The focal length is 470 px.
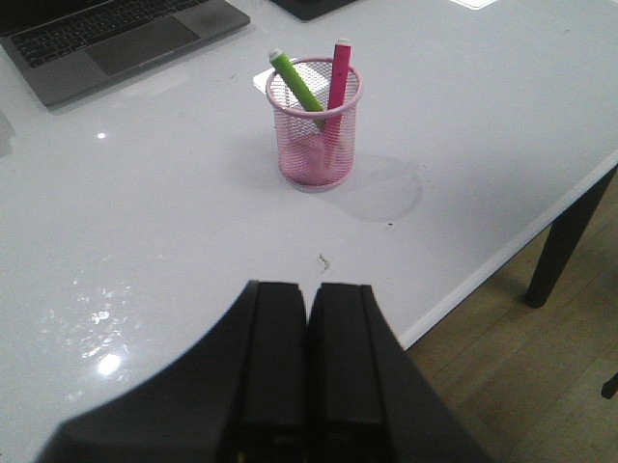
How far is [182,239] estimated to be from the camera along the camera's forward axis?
449 millimetres

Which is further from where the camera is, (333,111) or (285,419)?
(333,111)

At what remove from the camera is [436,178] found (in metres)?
0.487

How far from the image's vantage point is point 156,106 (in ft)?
1.901

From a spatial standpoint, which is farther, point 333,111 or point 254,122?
point 254,122

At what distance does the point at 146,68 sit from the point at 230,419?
63.6 cm

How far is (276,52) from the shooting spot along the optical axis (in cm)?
42.9

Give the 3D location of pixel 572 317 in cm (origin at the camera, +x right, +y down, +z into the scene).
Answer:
(64.9, 26.7, 118.0)

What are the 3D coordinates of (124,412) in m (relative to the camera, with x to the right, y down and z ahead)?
(-0.025, 0.028, 0.065)

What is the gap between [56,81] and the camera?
0.602 metres

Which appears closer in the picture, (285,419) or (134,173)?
(285,419)

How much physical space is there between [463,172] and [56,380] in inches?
16.25

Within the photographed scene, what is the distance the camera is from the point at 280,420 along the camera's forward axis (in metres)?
0.071

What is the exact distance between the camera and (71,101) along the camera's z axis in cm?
59.1

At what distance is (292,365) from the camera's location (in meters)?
0.084

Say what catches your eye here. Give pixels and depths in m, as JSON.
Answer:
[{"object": "holder", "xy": [314, 145], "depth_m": 0.436}]

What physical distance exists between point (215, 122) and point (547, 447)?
961 mm
